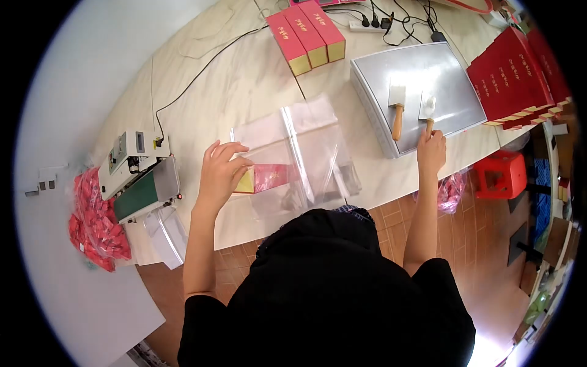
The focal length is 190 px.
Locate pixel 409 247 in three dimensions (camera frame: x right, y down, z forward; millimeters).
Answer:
(246, 141, 355)

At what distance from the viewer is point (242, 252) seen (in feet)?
4.986

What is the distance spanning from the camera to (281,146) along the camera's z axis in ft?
2.075

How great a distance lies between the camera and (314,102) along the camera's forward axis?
609mm

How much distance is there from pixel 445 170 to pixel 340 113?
425 millimetres

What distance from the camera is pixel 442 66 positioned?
388 millimetres

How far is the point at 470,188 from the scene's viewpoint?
3.663ft

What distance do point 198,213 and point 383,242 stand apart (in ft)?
4.474

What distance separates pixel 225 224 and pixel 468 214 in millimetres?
1824

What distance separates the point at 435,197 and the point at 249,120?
25.16 inches

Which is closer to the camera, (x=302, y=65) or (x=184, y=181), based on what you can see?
(x=302, y=65)

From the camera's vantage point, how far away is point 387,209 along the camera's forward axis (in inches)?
49.69

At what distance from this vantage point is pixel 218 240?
0.723 m

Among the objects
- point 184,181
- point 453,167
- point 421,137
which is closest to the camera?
point 421,137

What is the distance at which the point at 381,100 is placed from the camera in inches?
17.30

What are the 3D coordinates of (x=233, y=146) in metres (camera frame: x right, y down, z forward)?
(-0.124, -0.071, 0.331)

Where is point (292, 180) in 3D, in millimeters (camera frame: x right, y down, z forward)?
(-24, -13, 639)

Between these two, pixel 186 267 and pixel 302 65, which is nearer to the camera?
pixel 186 267

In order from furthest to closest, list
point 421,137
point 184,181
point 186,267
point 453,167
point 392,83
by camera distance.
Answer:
point 184,181 > point 453,167 > point 392,83 > point 421,137 > point 186,267

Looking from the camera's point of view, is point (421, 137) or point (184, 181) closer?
point (421, 137)

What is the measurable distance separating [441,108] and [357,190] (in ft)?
1.277

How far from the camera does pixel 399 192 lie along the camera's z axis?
58.9cm

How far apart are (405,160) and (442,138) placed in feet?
0.722
